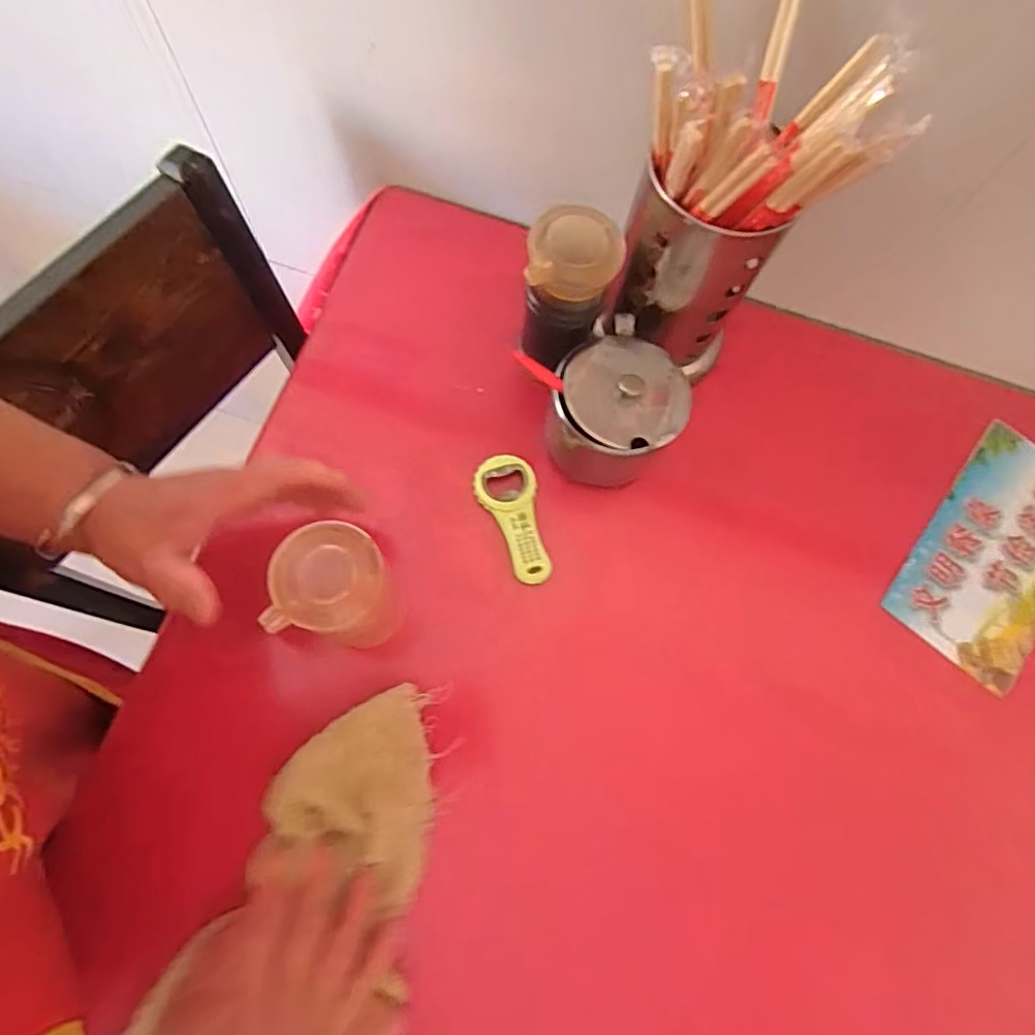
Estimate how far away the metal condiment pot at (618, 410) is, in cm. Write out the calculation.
Edges: (618, 333), (618, 487)
True span ≈ 11.6 cm
Apparent span = 487 - 333 = 154 px
Focal length ≈ 600 px
Distance = focal length × true span / apparent span = 600 × 11.6 / 154 = 45.2 cm
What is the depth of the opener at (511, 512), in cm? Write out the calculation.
Edges: (498, 455), (523, 584)
True span ≈ 9.9 cm
Apparent span = √((523 - 498)² + (584 - 455)²) = 131 px
Distance = focal length × true span / apparent span = 600 × 9.9 / 131 = 45.3 cm
